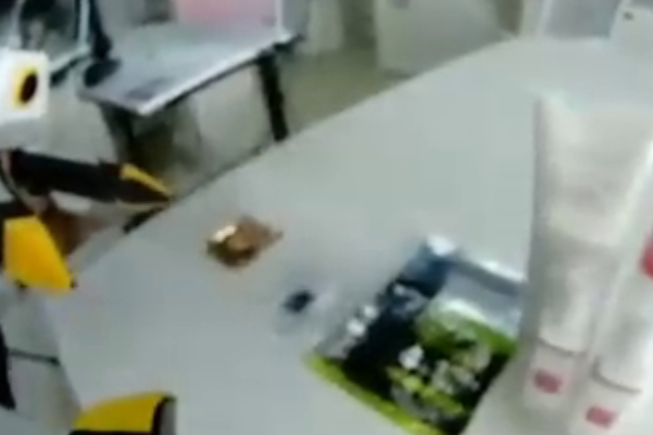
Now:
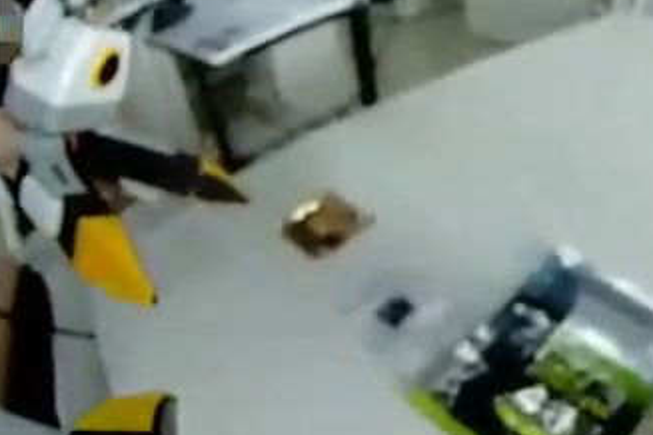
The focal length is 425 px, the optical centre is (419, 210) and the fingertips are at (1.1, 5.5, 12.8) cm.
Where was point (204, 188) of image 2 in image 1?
[128, 192]
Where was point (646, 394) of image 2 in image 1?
[509, 347]
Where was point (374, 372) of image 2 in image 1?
[283, 350]
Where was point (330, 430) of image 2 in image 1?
[251, 397]
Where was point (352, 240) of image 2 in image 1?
[264, 251]
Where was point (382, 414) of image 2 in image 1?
[291, 382]
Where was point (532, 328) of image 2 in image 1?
[410, 303]
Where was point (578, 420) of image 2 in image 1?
[450, 370]
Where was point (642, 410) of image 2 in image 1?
[506, 359]
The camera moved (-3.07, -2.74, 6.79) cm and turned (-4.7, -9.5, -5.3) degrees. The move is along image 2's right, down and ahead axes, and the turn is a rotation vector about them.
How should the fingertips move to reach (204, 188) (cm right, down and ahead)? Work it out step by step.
Match in image 1: (128, 192)
Lens distortion: too large to triangulate
Depth by eye ≈ 28.3 cm
Right of the camera ≈ -15.8 cm
Down from the camera ≈ -1.6 cm
Offset = (right, down, depth) − fingertips = (-15.8, -1.6, 28.3) − (1.1, 5.5, 12.8) = (-16.9, -7.1, 15.5) cm
Between the fingers? no
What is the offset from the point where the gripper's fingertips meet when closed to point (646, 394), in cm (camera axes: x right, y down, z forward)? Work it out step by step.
Match in image 1: (509, 347)
Lens distortion: too large to triangulate
Depth by eye ≈ 20.3 cm
Right of the camera ≈ 13.0 cm
Down from the camera ≈ 10.6 cm
Offset = (right, down, depth) − fingertips = (13.0, 10.6, 20.3) − (1.1, 5.5, 12.8) = (11.9, 5.1, 7.5) cm
Between the fingers? no
